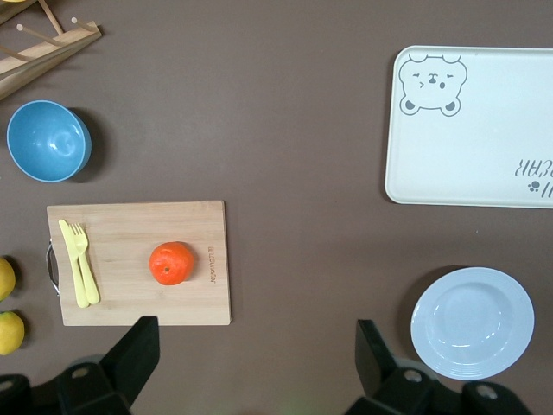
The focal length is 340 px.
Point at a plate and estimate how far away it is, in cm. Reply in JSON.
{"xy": [473, 317], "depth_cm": 63.0}
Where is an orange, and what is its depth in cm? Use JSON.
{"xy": [171, 259], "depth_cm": 56.8}
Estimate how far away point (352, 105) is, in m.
0.580
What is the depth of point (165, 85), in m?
0.584
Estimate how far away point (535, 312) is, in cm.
63.2
